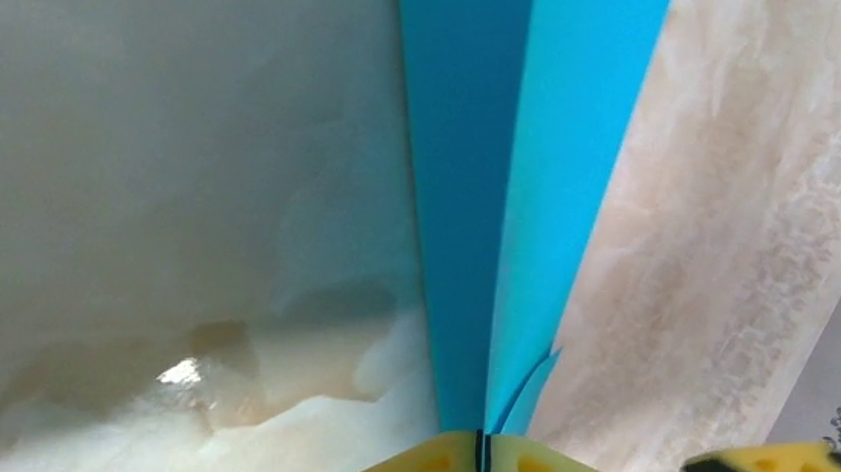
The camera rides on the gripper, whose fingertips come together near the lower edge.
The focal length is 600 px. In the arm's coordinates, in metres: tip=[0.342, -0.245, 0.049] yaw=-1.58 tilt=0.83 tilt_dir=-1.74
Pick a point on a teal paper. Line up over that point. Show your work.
Teal paper: at (531, 23)
Where the gripper would land: (351, 361)
Error right in the picture ≈ 0.034 m
Error up in the picture ≈ 0.057 m
Picture right, in the arm's axes = (cos(yaw), sin(yaw)) = (cos(-1.58), sin(-1.58)) = (-0.009, -1.000)
Picture up, in the arm's axes = (-sin(yaw), cos(yaw)) = (1.000, -0.009)
Move = error right × picture right + error up × picture up = 0.034 × (-0.009, -1.000) + 0.057 × (1.000, -0.009) = (0.057, -0.035) m
Target = tip + move = (0.342, -0.245) + (0.057, -0.035) = (0.399, -0.280) m
Length of the move = √(0.057² + (-0.035)²) = 0.067 m
Lined up already (within 0.02 m)? 0.067 ≥ 0.02, so no
